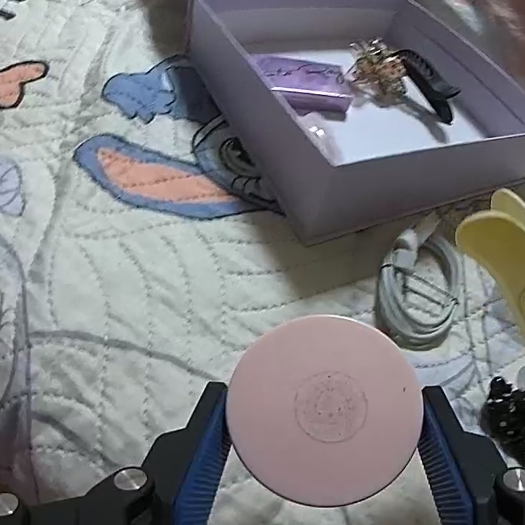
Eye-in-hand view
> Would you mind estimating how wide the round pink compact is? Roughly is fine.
5 centimetres.
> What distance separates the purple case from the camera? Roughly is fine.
31 centimetres.
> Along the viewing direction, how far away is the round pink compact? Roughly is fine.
11 centimetres.
